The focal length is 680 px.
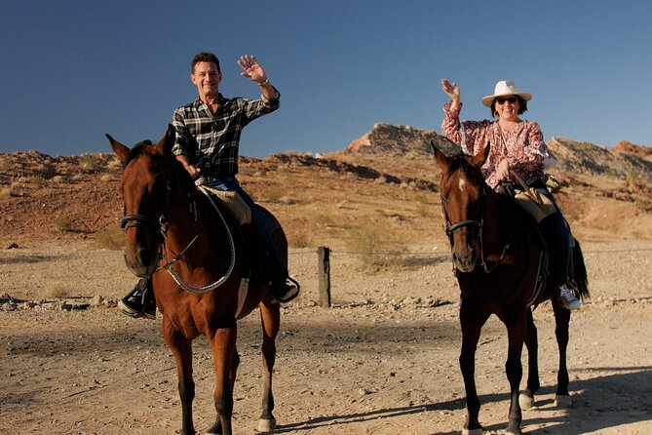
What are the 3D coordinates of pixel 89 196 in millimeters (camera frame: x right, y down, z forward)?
(-11578, -1024, 33312)

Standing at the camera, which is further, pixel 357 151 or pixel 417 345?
pixel 357 151

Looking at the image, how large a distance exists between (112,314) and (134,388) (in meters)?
5.56

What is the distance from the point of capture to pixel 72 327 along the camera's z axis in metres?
11.7

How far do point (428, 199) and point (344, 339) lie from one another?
27.4 m

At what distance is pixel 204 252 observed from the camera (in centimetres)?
500

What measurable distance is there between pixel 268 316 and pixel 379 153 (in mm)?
56574

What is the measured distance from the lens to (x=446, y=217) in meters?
5.33

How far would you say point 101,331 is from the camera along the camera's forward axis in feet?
37.1

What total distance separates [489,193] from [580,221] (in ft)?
104

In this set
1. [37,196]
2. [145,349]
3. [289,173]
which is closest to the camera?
[145,349]

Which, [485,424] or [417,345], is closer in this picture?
[485,424]

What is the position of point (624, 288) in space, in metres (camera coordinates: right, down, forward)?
(7.11, 1.68, 16.23)

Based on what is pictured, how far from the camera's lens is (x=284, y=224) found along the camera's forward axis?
94.0 feet

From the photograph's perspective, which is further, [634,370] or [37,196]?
[37,196]

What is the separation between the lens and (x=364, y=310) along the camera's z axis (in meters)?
14.0

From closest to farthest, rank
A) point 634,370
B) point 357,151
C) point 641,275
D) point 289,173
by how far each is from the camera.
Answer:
point 634,370 < point 641,275 < point 289,173 < point 357,151

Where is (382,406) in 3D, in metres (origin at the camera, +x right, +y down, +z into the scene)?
(0.58, 1.94, 7.02)

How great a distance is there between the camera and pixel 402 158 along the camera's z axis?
57.9 m

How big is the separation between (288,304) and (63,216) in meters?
18.4

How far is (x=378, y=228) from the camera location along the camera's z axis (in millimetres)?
27875

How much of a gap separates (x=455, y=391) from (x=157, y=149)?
4575 mm

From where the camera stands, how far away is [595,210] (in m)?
37.0
